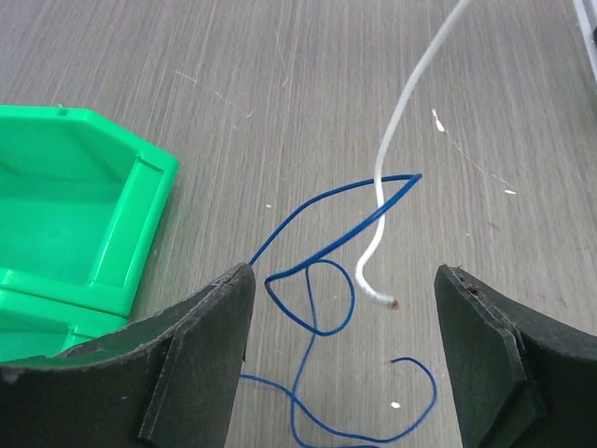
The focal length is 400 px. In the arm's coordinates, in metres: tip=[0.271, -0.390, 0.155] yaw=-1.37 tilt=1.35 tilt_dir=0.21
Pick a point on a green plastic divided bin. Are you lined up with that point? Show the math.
Green plastic divided bin: pixel (69, 179)
Going straight down, the gripper lands at: (360, 346)
Gap right in the picture ≈ -0.238 m
Gap up in the picture ≈ 0.130 m
Picture right, in the arm's axes = (cos(yaw), sin(yaw)) = (cos(-1.37), sin(-1.37)) = (0.199, -0.980)
Picture up, in the arm's axes = (-sin(yaw), cos(yaw)) = (0.980, 0.199)
Move = gap right * picture right + gap up * picture up = -0.238 * (0.199, -0.980) + 0.130 * (0.980, 0.199) = (0.080, 0.259) m
Goal = tip + move = (0.271, -0.390) + (0.080, 0.259) = (0.351, -0.131) m
Distance to move = sqrt(0.080^2 + 0.259^2) = 0.271 m
Lined up (within 0.02 m)? 0.271 >= 0.02, so no
